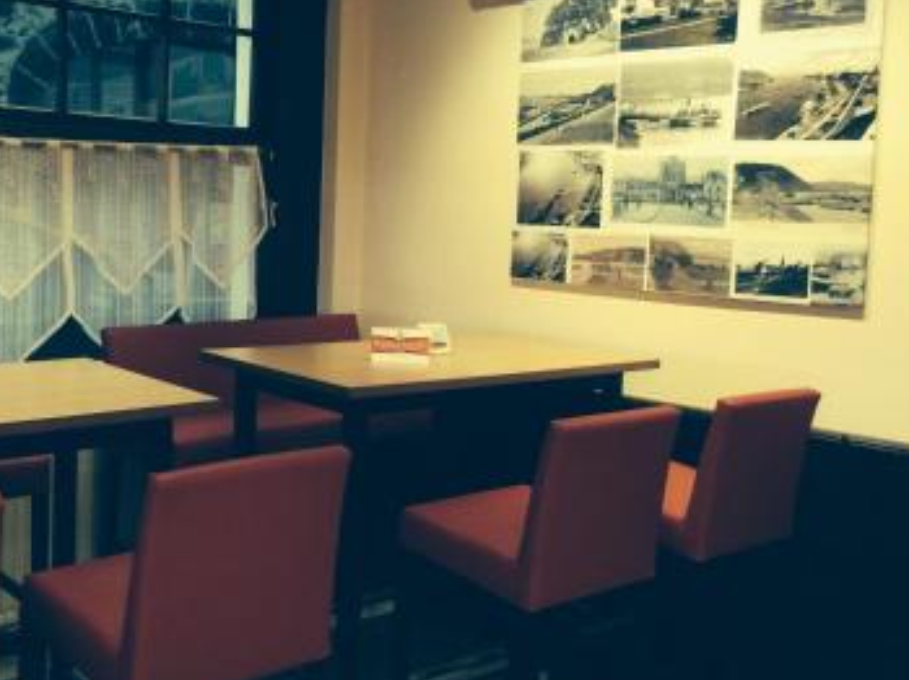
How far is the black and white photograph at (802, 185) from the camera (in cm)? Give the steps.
Endpoints: (732, 190), (872, 190)
Actual span ≈ 34.1 cm
Apparent span = 872 - 732 = 140 px
Focal length ≈ 1160 px
Depth = focal length * actual span / apparent span = 1160 * 34.1 / 140 = 282.5 cm
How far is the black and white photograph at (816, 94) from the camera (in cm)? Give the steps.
Endpoints: (736, 94), (879, 94)
Actual span ≈ 34.5 cm
Apparent span = 879 - 736 = 143 px
Depth = focal length * actual span / apparent span = 1160 * 34.5 / 143 = 279.9 cm
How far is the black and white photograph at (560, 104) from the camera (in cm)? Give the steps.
Endpoints: (517, 103), (616, 103)
Actual span ≈ 28.4 cm
Apparent span = 616 - 517 = 99 px
Depth = focal length * actual span / apparent span = 1160 * 28.4 / 99 = 332.8 cm
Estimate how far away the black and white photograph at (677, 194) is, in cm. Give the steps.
Endpoints: (610, 189), (729, 192)
Actual span ≈ 31.8 cm
Apparent span = sqrt((729 - 610)^2 + (192 - 189)^2) = 119 px
Depth = focal length * actual span / apparent span = 1160 * 31.8 / 119 = 310.0 cm
